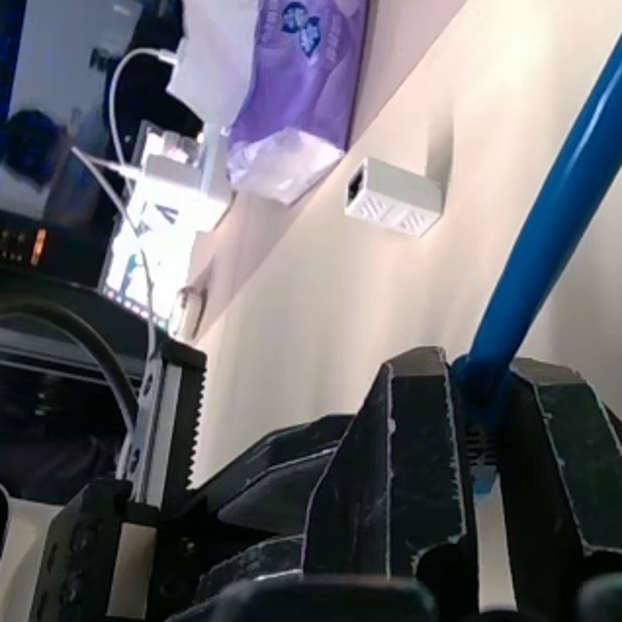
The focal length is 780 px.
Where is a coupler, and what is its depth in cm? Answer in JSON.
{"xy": [392, 196], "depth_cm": 30.0}
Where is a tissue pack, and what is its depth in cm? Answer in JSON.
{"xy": [284, 32], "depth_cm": 45.2}
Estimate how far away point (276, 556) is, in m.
0.158
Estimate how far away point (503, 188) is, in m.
0.262
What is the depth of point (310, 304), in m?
0.426
